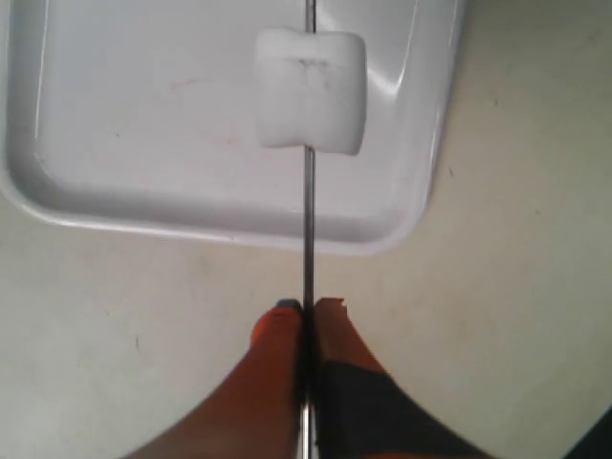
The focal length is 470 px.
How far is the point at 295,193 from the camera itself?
0.228 meters

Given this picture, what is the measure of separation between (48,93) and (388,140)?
15.6cm

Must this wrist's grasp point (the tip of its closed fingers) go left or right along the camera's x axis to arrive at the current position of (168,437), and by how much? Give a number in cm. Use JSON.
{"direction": "left", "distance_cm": 2.0}

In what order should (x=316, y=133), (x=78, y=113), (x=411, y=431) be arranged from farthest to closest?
(x=78, y=113)
(x=316, y=133)
(x=411, y=431)

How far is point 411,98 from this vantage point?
0.221 meters

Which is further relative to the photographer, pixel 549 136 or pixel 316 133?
pixel 549 136

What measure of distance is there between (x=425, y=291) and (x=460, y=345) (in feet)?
0.119

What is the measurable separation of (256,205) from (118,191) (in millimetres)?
64

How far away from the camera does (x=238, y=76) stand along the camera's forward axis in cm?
21.6

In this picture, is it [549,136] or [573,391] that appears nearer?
[549,136]

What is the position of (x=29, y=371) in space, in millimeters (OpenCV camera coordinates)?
(-134, 79, 232)

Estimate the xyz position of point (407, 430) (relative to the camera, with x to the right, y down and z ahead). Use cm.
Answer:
(1.4, 3.1, 6.6)

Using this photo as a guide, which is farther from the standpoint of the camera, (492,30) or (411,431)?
(492,30)

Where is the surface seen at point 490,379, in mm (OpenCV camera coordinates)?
(99, 91, 253)

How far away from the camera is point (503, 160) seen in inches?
9.15

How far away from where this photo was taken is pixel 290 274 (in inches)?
9.23

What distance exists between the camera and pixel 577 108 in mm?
231

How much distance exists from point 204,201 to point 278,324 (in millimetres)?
136

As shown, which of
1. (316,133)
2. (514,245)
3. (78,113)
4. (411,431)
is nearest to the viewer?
(411,431)

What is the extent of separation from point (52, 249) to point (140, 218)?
1.73 inches

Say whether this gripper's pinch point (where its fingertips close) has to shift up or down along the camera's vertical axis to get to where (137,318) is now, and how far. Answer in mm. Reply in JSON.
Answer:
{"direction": "down", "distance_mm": 22}

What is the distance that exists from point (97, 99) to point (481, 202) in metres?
0.188

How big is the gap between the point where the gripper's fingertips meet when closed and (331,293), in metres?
0.119

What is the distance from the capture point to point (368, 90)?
0.222m

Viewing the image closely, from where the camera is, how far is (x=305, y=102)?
92 mm

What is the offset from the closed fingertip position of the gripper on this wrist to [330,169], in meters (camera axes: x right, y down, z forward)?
(0.011, -0.051, 0.107)

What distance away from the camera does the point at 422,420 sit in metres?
0.069
